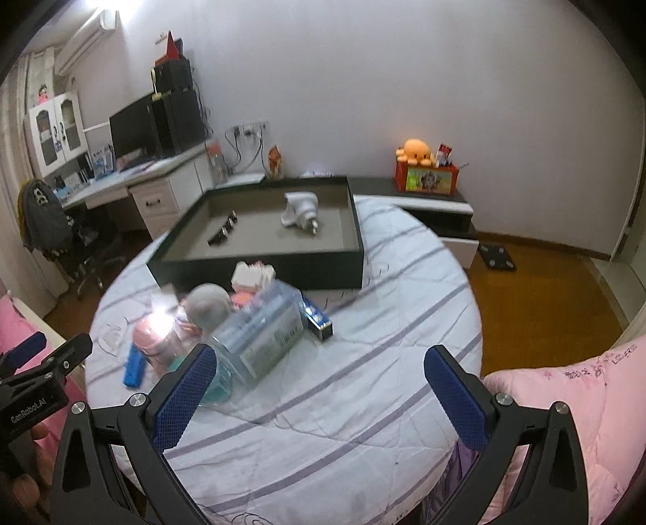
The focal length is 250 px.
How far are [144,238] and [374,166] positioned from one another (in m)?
2.01

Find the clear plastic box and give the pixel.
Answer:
(263, 332)

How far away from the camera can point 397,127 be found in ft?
3.81

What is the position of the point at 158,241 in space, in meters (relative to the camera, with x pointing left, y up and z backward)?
(0.321, 0.071, -0.421)

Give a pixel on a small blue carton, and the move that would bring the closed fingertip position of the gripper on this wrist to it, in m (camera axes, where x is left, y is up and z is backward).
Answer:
(318, 320), offset (0.001, -0.005, -0.108)

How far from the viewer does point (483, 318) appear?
1.03m

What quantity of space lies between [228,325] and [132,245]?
7.627 feet

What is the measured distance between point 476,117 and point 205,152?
1611 millimetres

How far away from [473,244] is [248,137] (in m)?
1.41

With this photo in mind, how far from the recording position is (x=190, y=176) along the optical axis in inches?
45.02

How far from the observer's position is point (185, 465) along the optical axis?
14.3 cm

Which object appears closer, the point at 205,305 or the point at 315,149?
the point at 205,305

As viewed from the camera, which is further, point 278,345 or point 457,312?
point 457,312

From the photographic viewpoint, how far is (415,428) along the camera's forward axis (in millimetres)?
163

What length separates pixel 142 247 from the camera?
5.768 feet

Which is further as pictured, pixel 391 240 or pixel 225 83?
pixel 225 83

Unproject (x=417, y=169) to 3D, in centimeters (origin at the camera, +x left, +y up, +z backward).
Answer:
(-50.2, 54.6, -110.8)

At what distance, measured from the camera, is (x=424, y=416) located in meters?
0.17

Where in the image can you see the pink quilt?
(580,404)

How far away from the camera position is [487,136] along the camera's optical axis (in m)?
1.06
